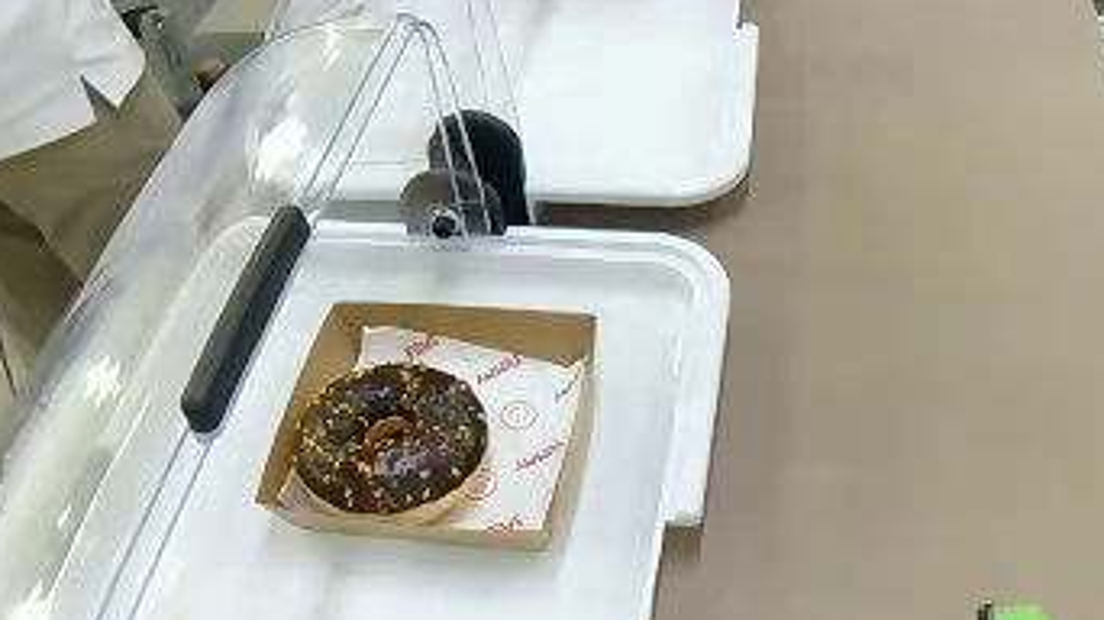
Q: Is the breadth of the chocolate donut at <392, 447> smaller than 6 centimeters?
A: No
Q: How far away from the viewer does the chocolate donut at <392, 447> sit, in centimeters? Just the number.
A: 54.5
